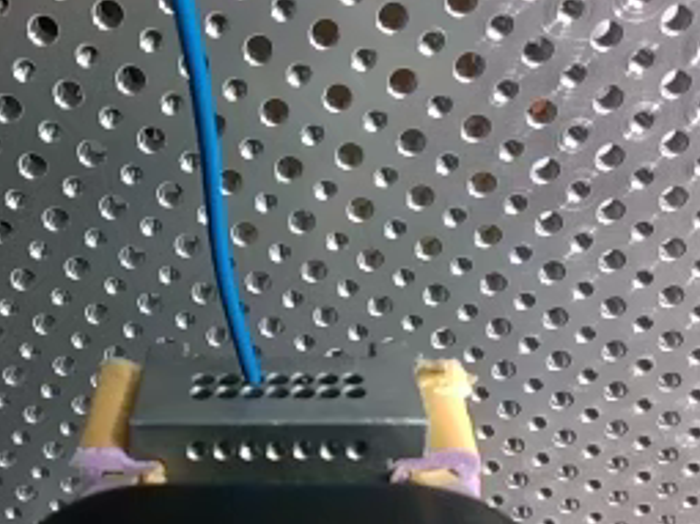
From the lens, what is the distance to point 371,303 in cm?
30.0

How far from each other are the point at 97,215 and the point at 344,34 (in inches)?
3.91

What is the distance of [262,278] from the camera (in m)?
0.29

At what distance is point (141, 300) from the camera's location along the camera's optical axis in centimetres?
29.0

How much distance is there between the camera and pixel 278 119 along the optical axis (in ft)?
0.85

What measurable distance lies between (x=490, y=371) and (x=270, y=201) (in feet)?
0.35

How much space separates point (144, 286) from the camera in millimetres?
284

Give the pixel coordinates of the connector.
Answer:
(275, 393)

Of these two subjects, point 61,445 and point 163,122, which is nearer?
point 163,122

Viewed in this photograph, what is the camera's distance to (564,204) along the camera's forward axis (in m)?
0.28

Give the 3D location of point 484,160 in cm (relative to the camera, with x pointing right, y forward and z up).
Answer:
(4.3, 27.0, 3.2)

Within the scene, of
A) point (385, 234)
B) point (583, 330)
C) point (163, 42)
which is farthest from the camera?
point (583, 330)

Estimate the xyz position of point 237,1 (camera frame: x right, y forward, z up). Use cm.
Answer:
(-3.2, 23.6, 7.5)

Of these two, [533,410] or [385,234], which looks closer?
[385,234]

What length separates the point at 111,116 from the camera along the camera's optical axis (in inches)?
9.98

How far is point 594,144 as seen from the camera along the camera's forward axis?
10.64 inches

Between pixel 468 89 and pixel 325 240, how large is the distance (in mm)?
67

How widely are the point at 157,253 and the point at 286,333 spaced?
5.6 cm
